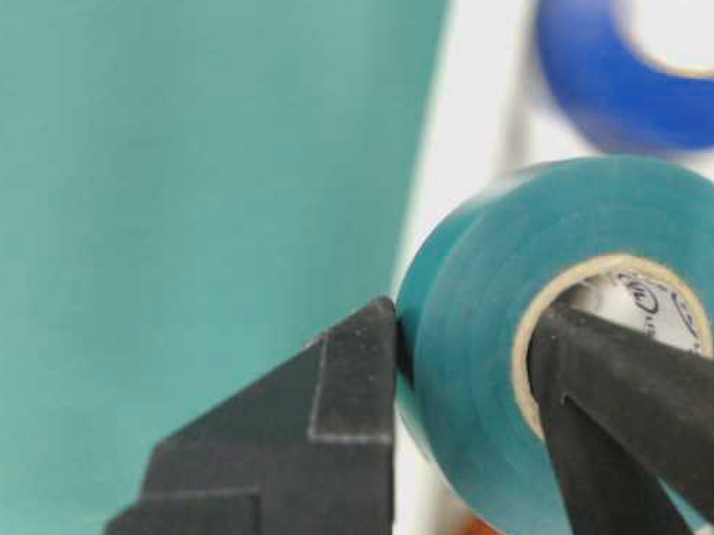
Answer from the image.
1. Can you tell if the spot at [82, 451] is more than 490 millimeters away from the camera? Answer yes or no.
No
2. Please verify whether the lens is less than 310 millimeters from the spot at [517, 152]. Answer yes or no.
Yes
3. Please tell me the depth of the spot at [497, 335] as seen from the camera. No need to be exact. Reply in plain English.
About 149 millimeters.
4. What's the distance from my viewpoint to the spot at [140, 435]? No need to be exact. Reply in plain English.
About 213 millimeters.
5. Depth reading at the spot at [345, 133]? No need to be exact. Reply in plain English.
Roughly 236 millimeters.
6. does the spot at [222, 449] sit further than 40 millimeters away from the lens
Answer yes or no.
Yes
